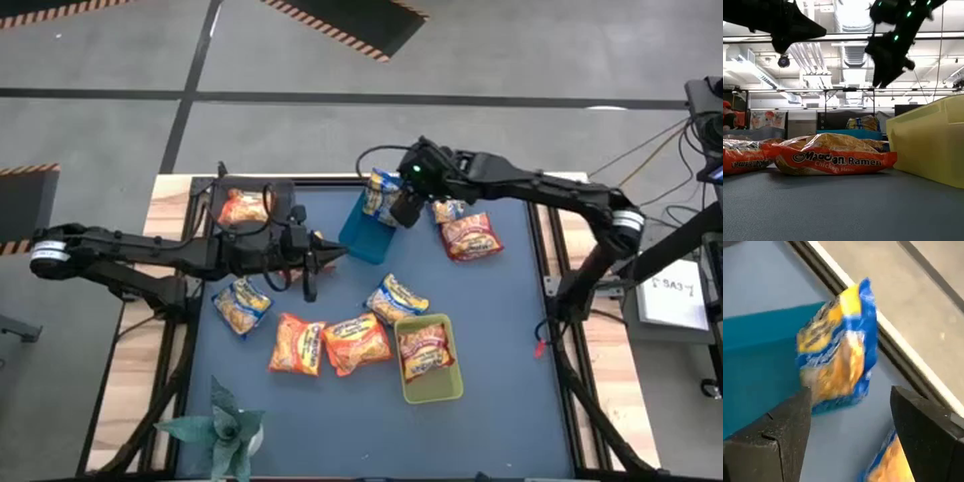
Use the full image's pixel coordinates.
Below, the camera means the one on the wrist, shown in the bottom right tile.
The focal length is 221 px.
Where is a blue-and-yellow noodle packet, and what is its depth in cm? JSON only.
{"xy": [837, 347], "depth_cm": 21.1}
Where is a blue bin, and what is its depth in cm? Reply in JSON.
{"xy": [724, 375], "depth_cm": 27.7}
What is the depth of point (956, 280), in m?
1.45
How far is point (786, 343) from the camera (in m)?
0.30
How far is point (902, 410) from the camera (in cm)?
9.2
